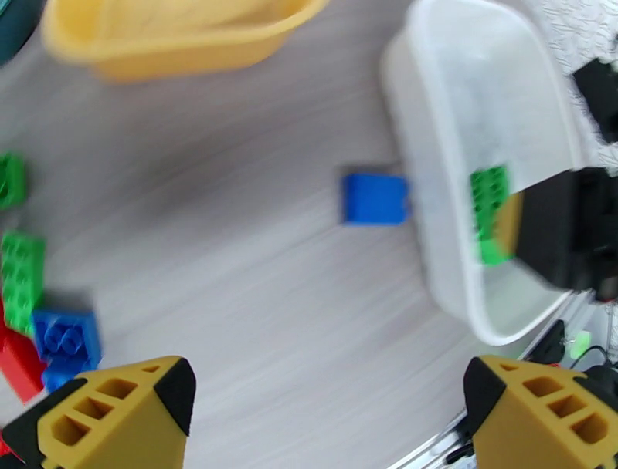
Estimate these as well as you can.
If the blue square brick at (376,197) and the green lego at (487,183) were packed in a box in reverse order from how the photo shows them, which side would the blue square brick at (376,197) be on, left or right?
right
Which side of the green lego at (487,183) is the inner side, facing the blue square brick at (376,197), in the image, left or right?
left
